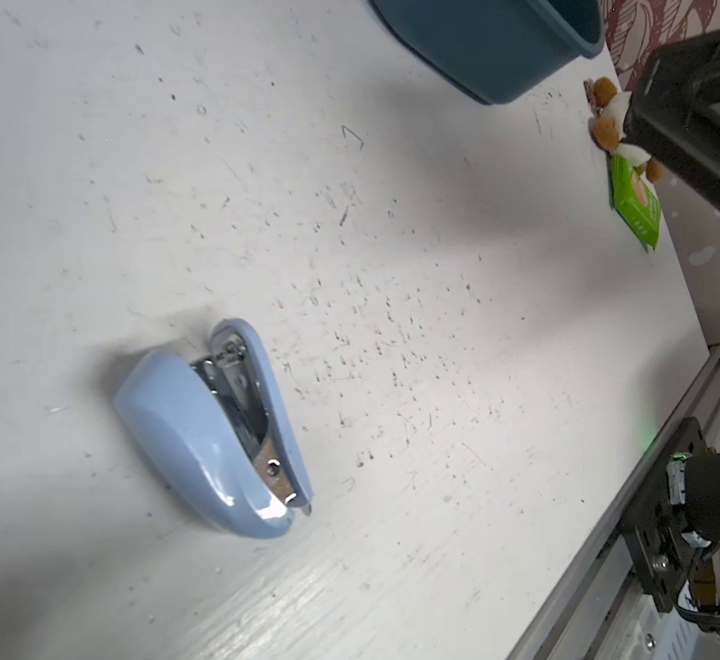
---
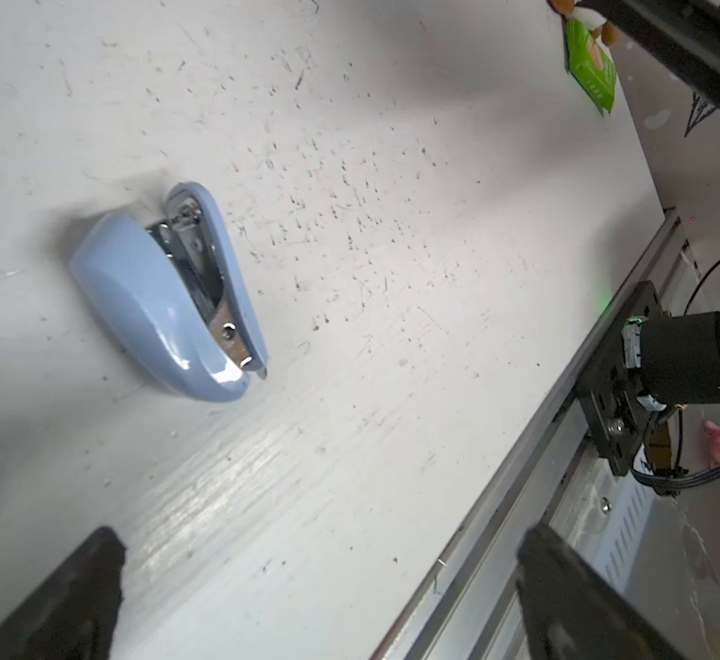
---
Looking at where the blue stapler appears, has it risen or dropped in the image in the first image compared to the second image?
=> dropped
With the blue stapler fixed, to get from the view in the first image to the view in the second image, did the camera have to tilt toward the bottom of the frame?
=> yes
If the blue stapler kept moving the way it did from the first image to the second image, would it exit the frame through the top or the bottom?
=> the top
